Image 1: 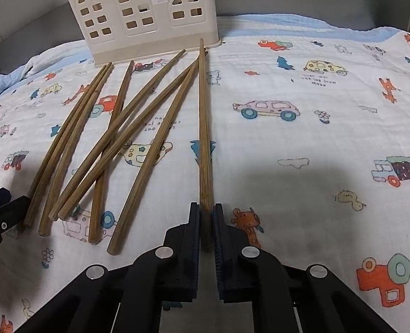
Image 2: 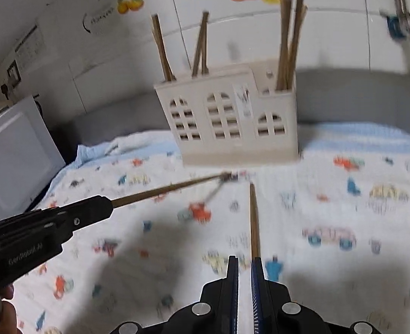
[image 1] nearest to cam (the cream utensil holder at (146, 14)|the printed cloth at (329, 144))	The printed cloth
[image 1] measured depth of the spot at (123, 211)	0.135 meters
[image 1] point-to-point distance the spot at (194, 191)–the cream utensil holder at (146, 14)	0.223 meters
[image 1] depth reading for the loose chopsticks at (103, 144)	0.167 meters
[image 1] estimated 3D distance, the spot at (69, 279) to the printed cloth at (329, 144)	0.207 meters
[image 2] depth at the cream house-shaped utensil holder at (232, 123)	0.315 meters
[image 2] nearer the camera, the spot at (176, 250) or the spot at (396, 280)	The spot at (396, 280)
